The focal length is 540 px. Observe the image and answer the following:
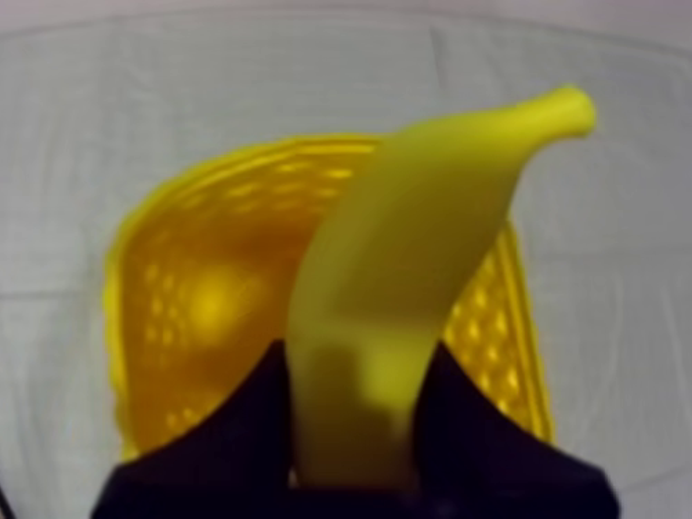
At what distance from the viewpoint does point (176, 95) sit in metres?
0.33

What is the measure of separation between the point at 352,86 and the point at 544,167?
0.15 m

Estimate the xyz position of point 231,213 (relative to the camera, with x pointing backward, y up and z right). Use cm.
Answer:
(-26.9, 2.3, -5.8)

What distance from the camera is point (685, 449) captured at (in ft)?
1.10

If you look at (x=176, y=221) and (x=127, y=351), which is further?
(x=176, y=221)

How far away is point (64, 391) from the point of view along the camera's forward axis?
0.940 ft

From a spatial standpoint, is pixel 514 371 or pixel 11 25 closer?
pixel 514 371

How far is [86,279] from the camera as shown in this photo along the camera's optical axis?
0.30 metres

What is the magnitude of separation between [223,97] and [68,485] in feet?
0.87

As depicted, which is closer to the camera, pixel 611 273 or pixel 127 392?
pixel 127 392

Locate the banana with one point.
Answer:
(409, 276)

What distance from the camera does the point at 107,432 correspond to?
0.938 ft

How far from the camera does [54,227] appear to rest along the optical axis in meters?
0.30

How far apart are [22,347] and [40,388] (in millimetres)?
28

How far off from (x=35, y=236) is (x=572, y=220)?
0.36m

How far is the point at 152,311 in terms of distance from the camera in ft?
0.79

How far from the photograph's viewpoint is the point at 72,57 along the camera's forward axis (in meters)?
0.33

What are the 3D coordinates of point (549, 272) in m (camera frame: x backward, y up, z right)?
(-0.346, -0.009, 0.137)
